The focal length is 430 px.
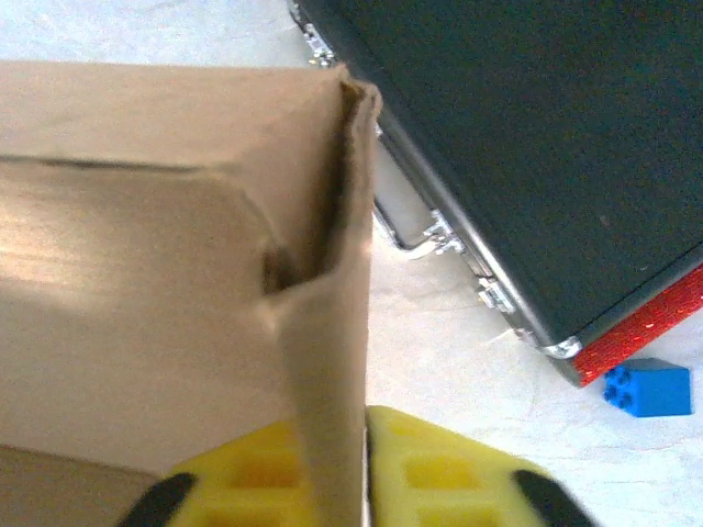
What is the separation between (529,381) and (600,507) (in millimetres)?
109

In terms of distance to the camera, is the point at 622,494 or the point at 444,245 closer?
the point at 444,245

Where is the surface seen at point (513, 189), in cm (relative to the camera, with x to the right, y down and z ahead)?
(9.7, -4.4, 25.0)

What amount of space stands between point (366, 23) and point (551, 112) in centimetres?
11.9

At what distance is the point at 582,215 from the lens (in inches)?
9.86

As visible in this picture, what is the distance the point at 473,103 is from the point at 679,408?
0.245m

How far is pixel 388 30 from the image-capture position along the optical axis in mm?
246

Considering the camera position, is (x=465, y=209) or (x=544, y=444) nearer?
(x=465, y=209)

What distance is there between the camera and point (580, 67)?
248 mm

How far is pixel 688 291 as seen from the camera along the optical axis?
0.274m

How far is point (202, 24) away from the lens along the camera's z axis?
0.313 m

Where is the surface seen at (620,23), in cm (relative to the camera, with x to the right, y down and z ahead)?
(15.8, -14.0, 24.8)

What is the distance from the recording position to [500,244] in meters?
0.253

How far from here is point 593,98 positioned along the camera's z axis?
0.249m

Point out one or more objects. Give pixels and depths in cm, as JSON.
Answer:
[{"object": "small blue brick", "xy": [648, 387], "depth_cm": 28.7}, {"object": "black hard case", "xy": [527, 143], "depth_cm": 24.9}]

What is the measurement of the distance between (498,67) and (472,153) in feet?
0.170

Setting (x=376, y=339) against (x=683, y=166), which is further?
(x=376, y=339)

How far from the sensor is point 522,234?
251mm
